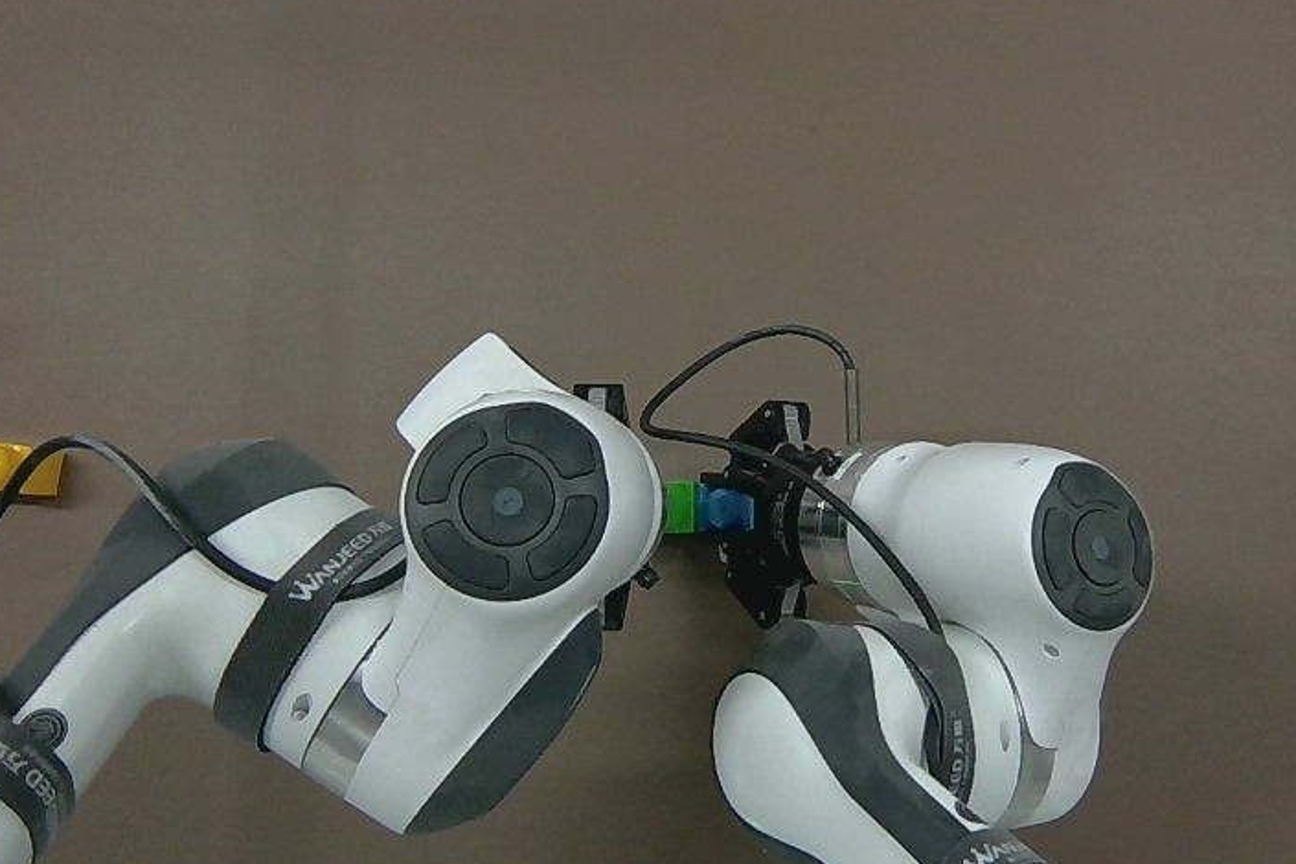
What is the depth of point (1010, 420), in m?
0.85
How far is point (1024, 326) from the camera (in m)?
0.87
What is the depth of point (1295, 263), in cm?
87.2
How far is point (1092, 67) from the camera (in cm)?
88.6
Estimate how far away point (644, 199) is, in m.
0.88
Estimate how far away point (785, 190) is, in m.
0.88
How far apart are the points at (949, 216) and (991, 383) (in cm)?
12.1
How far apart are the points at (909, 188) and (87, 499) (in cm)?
59.7
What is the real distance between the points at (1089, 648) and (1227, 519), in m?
0.36
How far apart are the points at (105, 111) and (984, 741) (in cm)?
74.9
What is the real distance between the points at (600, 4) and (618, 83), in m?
0.06
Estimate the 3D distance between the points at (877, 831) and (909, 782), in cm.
2.1
